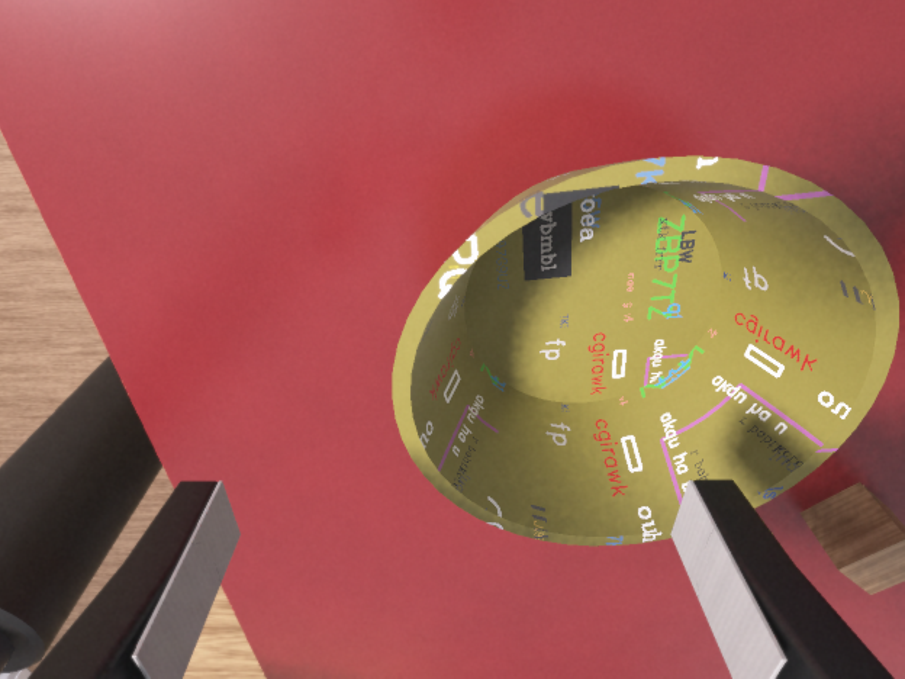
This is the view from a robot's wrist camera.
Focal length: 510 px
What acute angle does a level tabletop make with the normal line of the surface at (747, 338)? 17 deg.
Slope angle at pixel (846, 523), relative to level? 90 deg.
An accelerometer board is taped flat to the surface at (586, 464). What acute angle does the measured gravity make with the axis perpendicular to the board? 73 deg.
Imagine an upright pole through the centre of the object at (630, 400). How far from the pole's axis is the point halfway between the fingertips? 4.8 cm.
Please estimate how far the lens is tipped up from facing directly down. 34 deg.
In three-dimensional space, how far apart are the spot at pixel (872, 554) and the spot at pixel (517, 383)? 16.5 cm.
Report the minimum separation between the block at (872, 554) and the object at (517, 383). 10.1 cm.
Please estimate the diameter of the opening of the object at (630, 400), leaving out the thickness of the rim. 11.9 cm.
